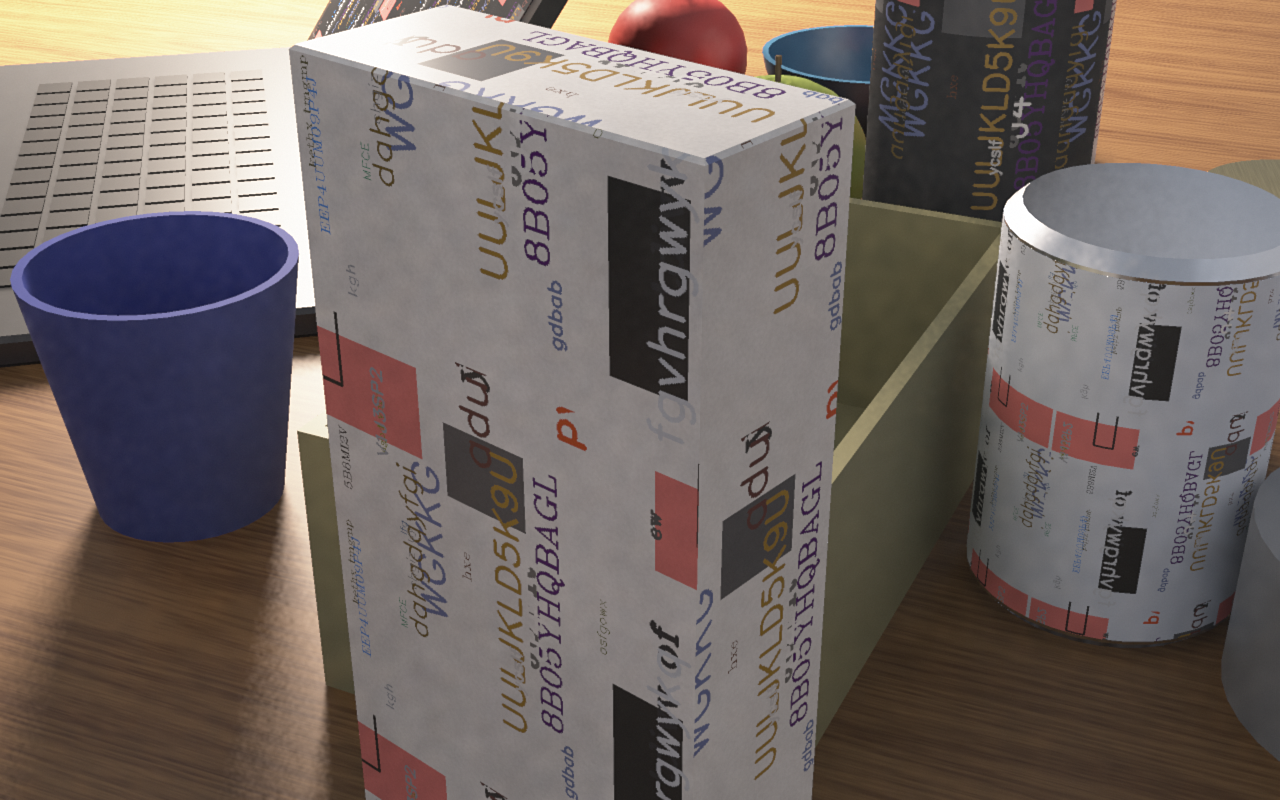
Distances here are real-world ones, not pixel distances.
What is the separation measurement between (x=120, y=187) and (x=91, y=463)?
26.4 cm

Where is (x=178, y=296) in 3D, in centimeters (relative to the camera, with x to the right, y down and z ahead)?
(-14.2, -3.2, 49.8)

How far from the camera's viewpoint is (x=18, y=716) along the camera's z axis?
1.312 ft

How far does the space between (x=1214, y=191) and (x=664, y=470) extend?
21.9cm

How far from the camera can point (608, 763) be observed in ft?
0.974

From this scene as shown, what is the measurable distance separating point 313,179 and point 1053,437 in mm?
201

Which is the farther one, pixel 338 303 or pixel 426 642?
pixel 426 642

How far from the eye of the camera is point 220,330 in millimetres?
435

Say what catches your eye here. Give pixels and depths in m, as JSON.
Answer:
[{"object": "can", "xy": [1127, 400], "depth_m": 0.388}]

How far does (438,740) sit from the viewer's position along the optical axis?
1.093ft

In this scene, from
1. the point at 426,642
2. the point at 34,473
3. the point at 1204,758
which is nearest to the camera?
the point at 426,642

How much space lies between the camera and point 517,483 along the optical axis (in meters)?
0.285

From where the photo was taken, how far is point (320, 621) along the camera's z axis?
0.401m

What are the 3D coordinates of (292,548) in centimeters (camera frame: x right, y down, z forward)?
(-10.0, 4.3, 46.7)

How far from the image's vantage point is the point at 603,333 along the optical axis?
25.6 cm

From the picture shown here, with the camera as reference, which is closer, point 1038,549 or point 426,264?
point 426,264

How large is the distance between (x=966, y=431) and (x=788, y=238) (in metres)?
0.238

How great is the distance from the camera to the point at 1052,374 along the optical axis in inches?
15.61
